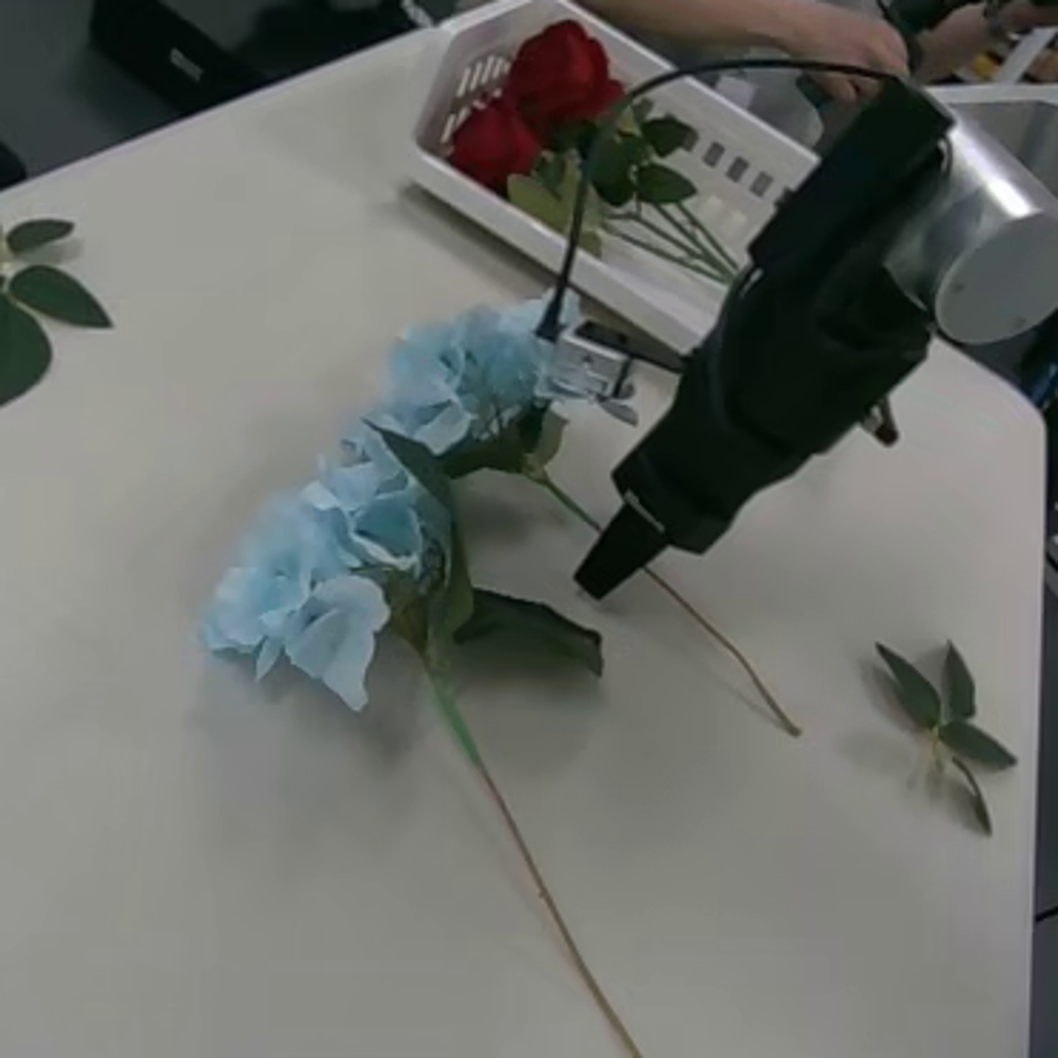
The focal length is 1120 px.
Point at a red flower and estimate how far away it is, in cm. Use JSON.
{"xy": [497, 141], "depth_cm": 86.7}
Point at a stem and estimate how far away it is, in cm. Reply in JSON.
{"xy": [460, 728], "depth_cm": 52.9}
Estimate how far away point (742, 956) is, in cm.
50.9
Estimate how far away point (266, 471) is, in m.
0.603
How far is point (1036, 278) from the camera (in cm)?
45.5
